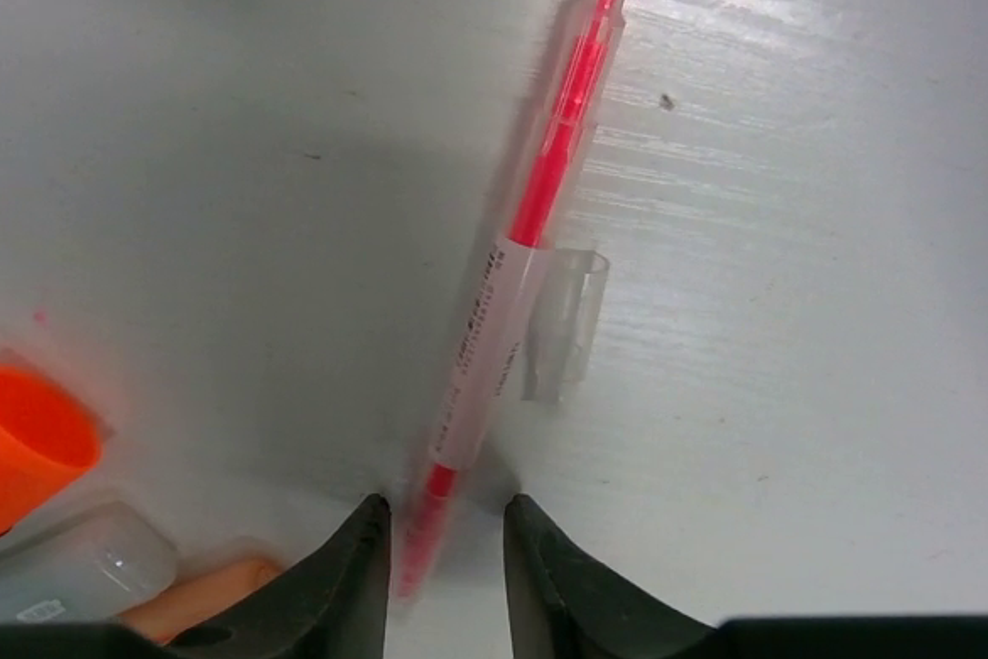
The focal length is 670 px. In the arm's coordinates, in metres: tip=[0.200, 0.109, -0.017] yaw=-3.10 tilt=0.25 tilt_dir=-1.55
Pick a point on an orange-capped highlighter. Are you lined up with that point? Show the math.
Orange-capped highlighter: pixel (0, 443)
Where the gripper would land: (446, 509)
Error right in the image ~ -0.079 m
Error up in the image ~ 0.032 m
Image right, in the arm's axes = (cos(yaw), sin(yaw)) = (cos(-3.10), sin(-3.10)) = (-0.999, -0.042)
Image up, in the arm's axes = (-sin(yaw), cos(yaw)) = (0.042, -0.999)
Move = error right * image right + error up * image up = -0.079 * (-0.999, -0.042) + 0.032 * (0.042, -0.999) = (0.080, -0.029) m
New position = tip + move = (0.200, 0.109) + (0.080, -0.029) = (0.280, 0.080) m
Distance to move = sqrt(0.080**2 + (-0.029)**2) = 0.085 m
Lined up (within 0.02 m)? 0.085 >= 0.02, so no
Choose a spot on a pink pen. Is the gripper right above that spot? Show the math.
Pink pen: pixel (499, 316)
Where the gripper would land: (446, 509)
Error right in the image ~ 0.010 m
Error up in the image ~ 0.048 m
Image right, in the arm's axes = (cos(yaw), sin(yaw)) = (cos(-3.10), sin(-3.10)) = (-0.999, -0.042)
Image up, in the arm's axes = (-sin(yaw), cos(yaw)) = (0.042, -0.999)
Move = error right * image right + error up * image up = 0.010 * (-0.999, -0.042) + 0.048 * (0.042, -0.999) = (-0.008, -0.048) m
New position = tip + move = (0.200, 0.109) + (-0.008, -0.048) = (0.192, 0.061) m
Distance to move = sqrt((-0.008)**2 + (-0.048)**2) = 0.049 m
Lined up (within 0.02 m)? 0.049 >= 0.02, so no
